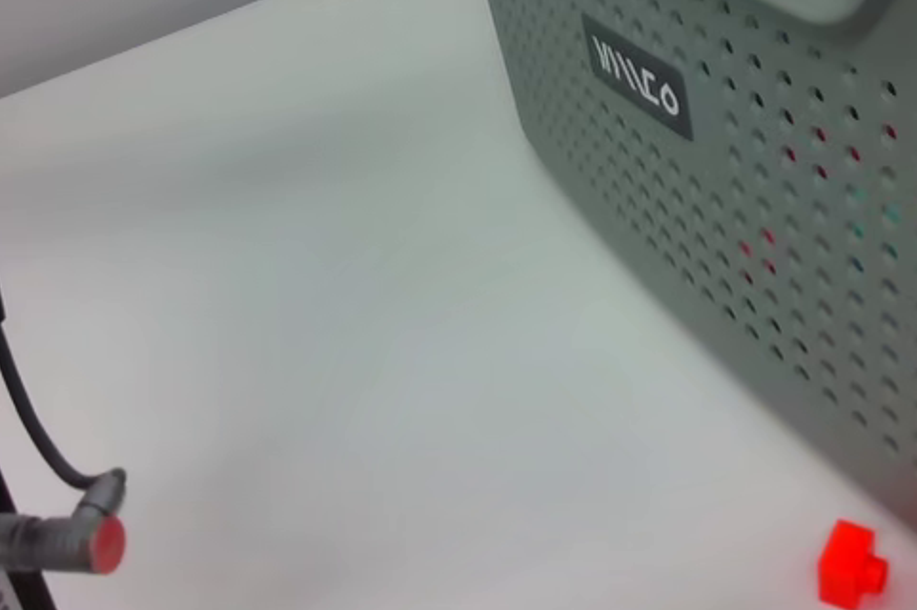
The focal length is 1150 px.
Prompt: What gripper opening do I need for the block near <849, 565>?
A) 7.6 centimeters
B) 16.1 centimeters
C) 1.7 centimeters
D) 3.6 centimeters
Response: C

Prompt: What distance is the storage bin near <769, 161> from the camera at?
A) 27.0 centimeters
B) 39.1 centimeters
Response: A

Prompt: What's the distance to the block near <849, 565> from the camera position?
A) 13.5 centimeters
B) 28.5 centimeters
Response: B

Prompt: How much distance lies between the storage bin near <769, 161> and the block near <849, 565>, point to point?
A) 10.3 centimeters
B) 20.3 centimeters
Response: A

